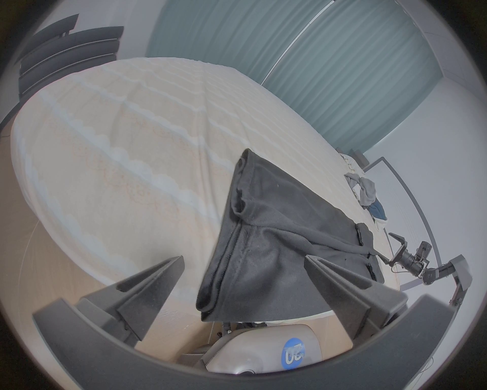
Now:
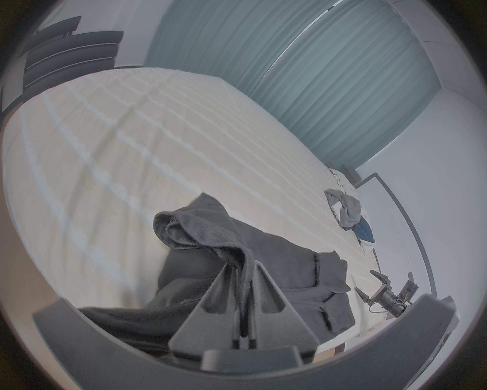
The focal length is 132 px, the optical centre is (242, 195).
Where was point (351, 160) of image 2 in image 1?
[358, 145]
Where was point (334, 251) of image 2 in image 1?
[364, 223]
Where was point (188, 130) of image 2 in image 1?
[257, 123]
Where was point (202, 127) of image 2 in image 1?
[262, 120]
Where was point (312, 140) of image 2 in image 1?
[322, 127]
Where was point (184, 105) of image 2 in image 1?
[236, 98]
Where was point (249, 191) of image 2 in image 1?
[312, 175]
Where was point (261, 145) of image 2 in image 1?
[298, 135]
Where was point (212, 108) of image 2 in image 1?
[253, 100]
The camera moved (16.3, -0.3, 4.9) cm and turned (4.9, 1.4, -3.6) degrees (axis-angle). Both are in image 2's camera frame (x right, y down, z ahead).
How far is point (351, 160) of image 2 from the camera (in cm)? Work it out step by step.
Same point in image 1: (358, 145)
Lens distortion: too large to triangulate
Depth ≈ 147.1 cm
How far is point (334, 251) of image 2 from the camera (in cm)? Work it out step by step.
Same point in image 1: (364, 223)
Lens distortion: too large to triangulate
Depth ≈ 33.5 cm
